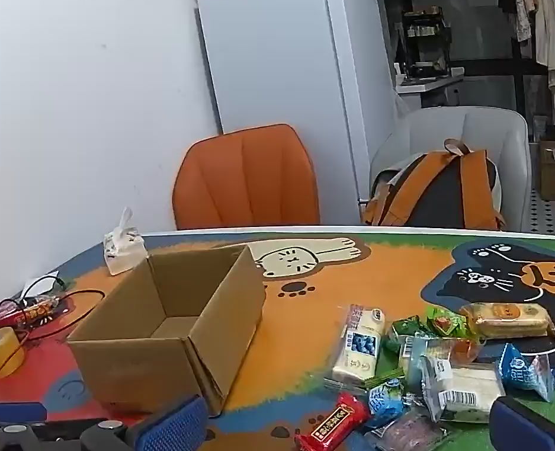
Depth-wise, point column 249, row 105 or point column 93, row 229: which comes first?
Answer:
point column 93, row 229
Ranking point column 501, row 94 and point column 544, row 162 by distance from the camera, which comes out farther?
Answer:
point column 501, row 94
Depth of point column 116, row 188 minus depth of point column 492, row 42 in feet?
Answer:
-5.5 ft
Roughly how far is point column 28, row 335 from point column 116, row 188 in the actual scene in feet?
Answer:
2.1 ft
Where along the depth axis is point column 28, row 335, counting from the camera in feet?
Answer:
2.3 ft
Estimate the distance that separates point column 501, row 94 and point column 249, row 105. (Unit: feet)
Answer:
7.8 ft
